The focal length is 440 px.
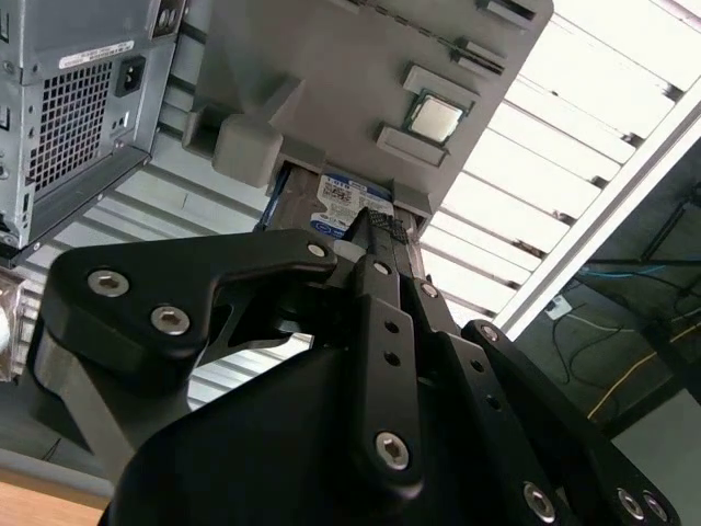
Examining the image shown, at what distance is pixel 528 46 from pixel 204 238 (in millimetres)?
303

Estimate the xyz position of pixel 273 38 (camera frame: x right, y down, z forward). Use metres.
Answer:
(-0.054, -0.161, 0.312)

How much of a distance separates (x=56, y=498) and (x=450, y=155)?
1.685 metres

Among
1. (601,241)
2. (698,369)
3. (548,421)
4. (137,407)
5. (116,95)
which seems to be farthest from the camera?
(698,369)

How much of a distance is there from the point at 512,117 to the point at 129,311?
34.1 cm

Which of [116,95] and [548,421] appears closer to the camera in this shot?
[548,421]

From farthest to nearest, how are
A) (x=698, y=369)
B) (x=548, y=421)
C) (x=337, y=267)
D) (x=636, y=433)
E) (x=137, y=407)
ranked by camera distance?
(x=636, y=433)
(x=698, y=369)
(x=337, y=267)
(x=548, y=421)
(x=137, y=407)

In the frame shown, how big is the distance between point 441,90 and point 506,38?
5.5cm

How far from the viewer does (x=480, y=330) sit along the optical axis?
0.117m

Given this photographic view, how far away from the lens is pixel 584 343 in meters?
1.537

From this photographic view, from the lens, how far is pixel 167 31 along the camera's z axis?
0.292 m

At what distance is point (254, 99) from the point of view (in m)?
0.335

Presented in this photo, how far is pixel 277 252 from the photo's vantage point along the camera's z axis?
0.106 meters

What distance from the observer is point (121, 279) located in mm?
74

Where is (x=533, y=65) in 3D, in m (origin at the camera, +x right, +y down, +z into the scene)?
(0.138, -0.146, 0.321)

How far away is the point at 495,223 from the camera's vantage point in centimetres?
39.2

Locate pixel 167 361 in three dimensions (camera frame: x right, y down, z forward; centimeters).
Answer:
(-2.8, 1.5, 6.6)

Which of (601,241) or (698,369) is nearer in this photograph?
(601,241)

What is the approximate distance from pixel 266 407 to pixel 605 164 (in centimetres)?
38.1

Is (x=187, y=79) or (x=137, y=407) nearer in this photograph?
(x=137, y=407)

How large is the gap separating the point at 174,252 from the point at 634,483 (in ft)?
0.329

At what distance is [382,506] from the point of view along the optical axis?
0.058 metres

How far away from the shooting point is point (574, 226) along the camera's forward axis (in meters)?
0.389
